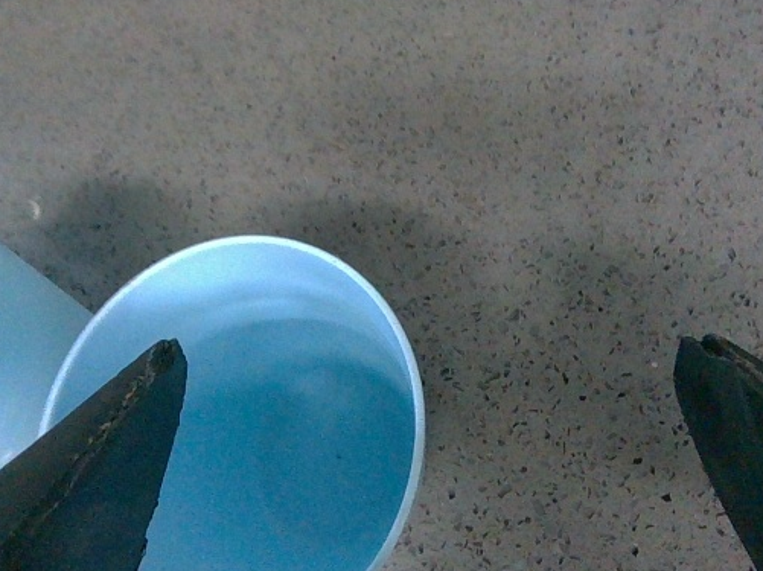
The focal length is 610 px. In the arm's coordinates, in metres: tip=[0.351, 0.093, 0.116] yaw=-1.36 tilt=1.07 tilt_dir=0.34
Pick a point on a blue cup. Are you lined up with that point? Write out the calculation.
Blue cup: pixel (296, 460)
Spot straight below the gripper: (422, 374)
Error right in the image: about -0.051 m
Error up in the image: about -0.002 m
Image right, in the arm's axes = (cos(yaw), sin(yaw)) = (cos(-1.36), sin(-1.36)) = (0.209, -0.978)
Image up, in the arm's axes = (-sin(yaw), cos(yaw)) = (0.978, 0.209)
Move = error right * image right + error up * image up = -0.051 * (0.209, -0.978) + (-0.002) * (0.978, 0.209) = (-0.013, 0.049) m
Target = tip + move = (0.351, 0.093) + (-0.013, 0.049) = (0.338, 0.142) m
Length of the move = sqrt((-0.013)^2 + 0.049^2) = 0.051 m
Lined up (within 0.02 m)? 0.051 >= 0.02, so no
